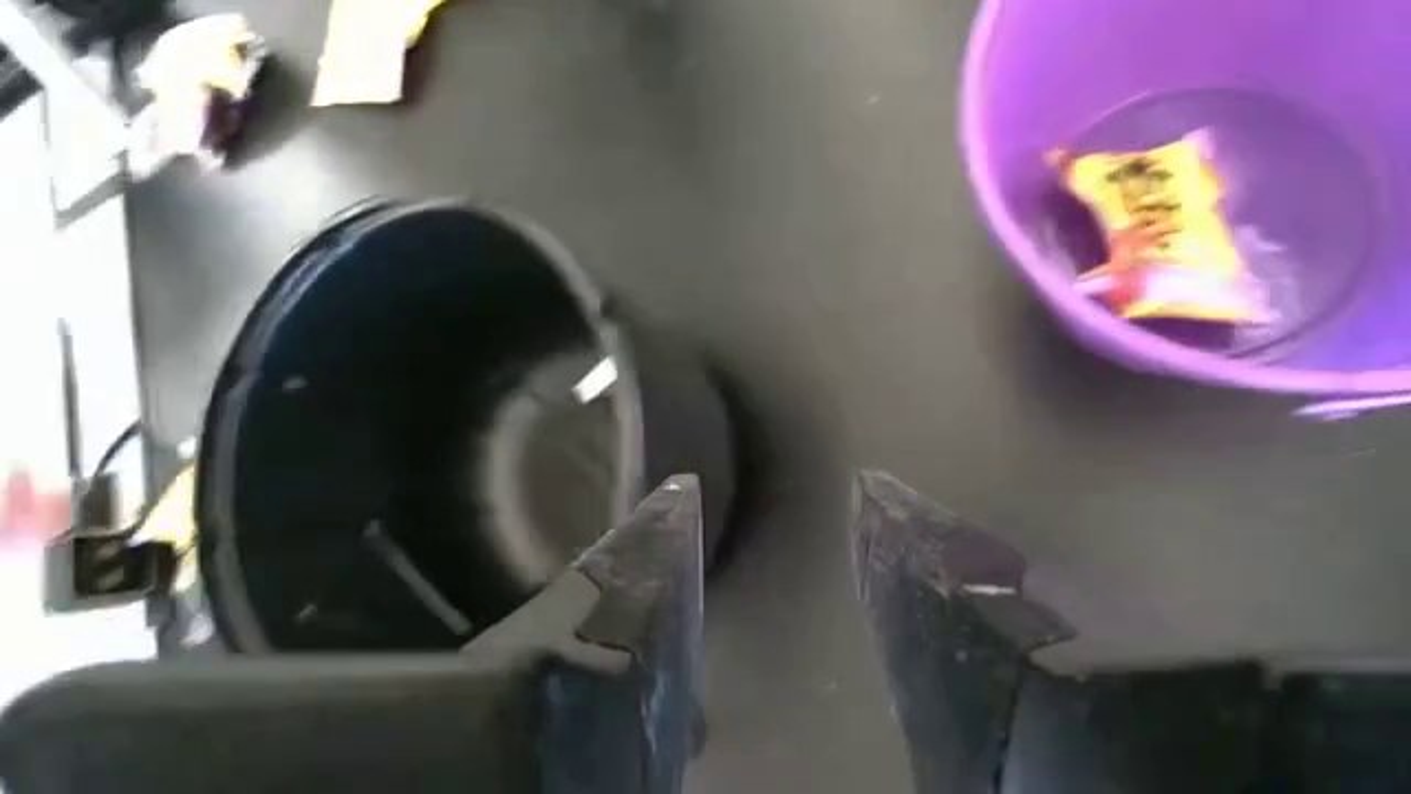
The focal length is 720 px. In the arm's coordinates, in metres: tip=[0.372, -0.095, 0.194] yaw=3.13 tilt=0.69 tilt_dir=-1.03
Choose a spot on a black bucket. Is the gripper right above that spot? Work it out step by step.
Black bucket: pixel (453, 417)
Spot straight below the gripper: (927, 534)
Gap right in the image: about -0.210 m
Gap up in the image: about 0.056 m
Image right, in the arm's axes = (cos(yaw), sin(yaw)) = (cos(3.13), sin(3.13)) = (-1.000, 0.012)
Image up, in the arm's axes = (-sin(yaw), cos(yaw)) = (-0.012, -1.000)
Move = gap right * image right + gap up * image up = -0.210 * (-1.000, 0.012) + 0.056 * (-0.012, -1.000) = (0.209, -0.059) m
Target = tip + move = (0.372, -0.095) + (0.209, -0.059) = (0.581, -0.154) m
Distance to move = sqrt(0.209^2 + (-0.059)^2) = 0.217 m
Lined up (within 0.02 m)? 0.217 >= 0.02, so no
